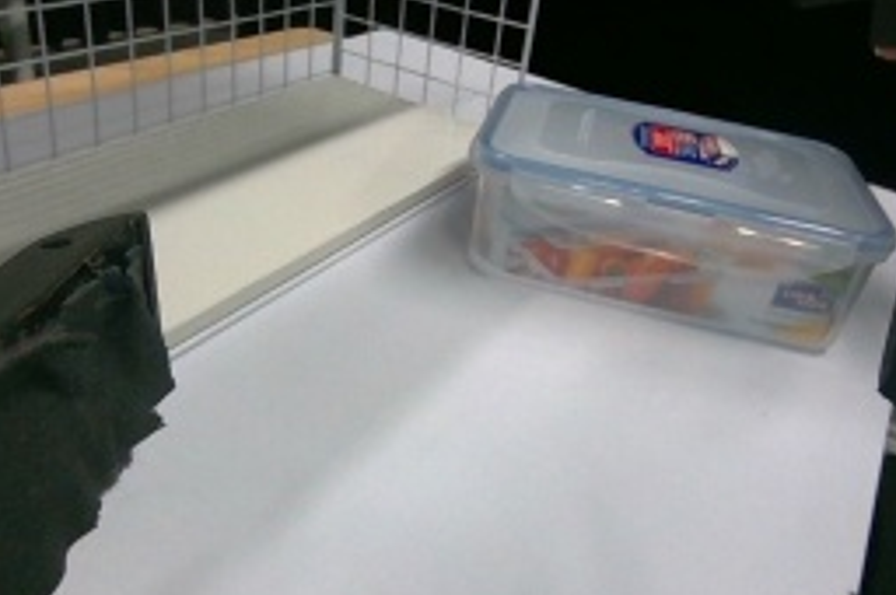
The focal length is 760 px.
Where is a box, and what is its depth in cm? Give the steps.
Location: (705, 222)
Edges: (478, 167), (877, 262)
Size in the image = sqrt((877 - 478)^2 + (262 - 167)^2) = 410 px
Physical size: about 17.8 cm
Distance from the camera = focal length * physical size / size in the image = 760 * 17.8 / 410 = 33.0 cm
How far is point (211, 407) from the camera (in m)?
0.278
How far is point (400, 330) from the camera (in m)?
0.334
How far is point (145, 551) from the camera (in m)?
0.224
